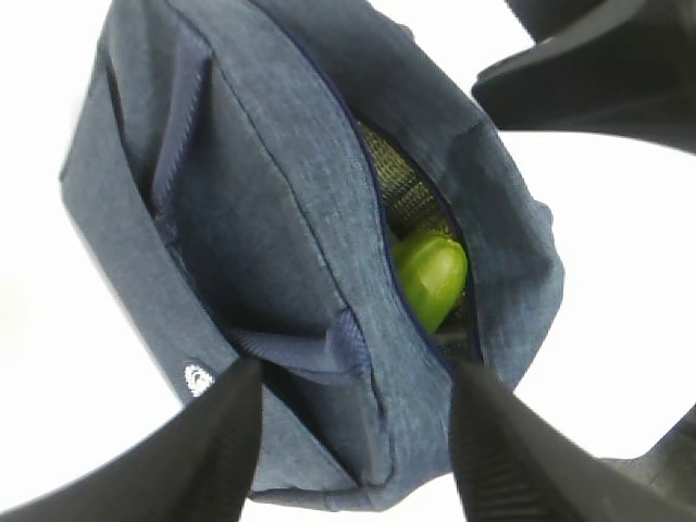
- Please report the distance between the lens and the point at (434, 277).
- 215 mm.
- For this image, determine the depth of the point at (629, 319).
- 472 mm.
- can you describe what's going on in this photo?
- a dark blue-grey fabric bag is lying on a white surface, with its opening showing a shiny green object and some mesh-like material inside. there's a small round white badge on the bag's lower left side. dark gripper fingers are blurred at the bottom edge, and another black shape pokes in from the upper right.
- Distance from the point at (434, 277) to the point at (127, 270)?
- 133 mm.
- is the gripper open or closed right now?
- it's open, with a clear gap between the two fingers.
